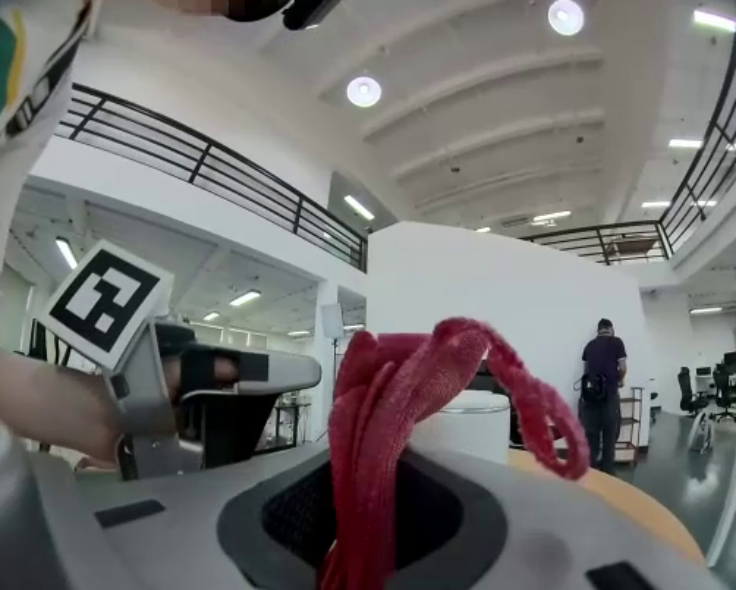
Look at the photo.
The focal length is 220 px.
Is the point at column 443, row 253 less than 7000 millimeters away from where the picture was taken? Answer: yes
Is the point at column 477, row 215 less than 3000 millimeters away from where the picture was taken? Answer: no
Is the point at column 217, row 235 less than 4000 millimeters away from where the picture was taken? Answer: yes
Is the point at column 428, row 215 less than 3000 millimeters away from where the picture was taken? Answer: no
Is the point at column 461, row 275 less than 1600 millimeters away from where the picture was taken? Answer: no
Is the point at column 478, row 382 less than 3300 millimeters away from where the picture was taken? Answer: yes
